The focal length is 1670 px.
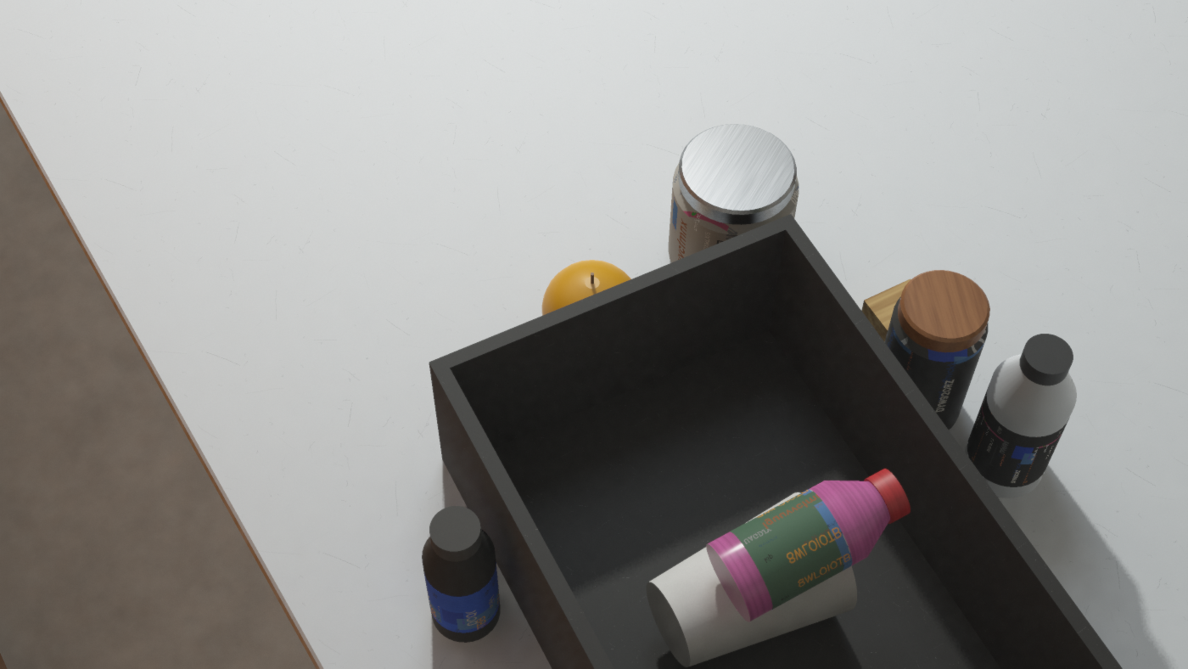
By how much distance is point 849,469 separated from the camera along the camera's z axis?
1.12 meters

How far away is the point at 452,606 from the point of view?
1011 millimetres

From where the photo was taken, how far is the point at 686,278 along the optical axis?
3.539ft

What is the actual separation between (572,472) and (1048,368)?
318 millimetres

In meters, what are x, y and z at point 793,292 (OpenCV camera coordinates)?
(0.134, -0.028, 1.118)

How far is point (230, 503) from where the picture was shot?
111.0cm

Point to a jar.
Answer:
(940, 337)

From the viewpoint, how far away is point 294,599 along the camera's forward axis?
1070mm

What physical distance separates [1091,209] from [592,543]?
0.47m

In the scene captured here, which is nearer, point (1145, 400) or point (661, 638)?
point (661, 638)

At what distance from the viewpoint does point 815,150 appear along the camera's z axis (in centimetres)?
128.6

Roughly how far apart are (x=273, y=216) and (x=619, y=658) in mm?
437

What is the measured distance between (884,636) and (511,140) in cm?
48.3

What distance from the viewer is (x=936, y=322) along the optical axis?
1.05 meters

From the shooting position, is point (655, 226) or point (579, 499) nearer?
point (579, 499)

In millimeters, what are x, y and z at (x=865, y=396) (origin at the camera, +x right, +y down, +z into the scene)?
(175, 40, 1075)

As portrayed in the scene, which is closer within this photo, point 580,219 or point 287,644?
point 580,219

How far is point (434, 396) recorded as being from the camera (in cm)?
105.8
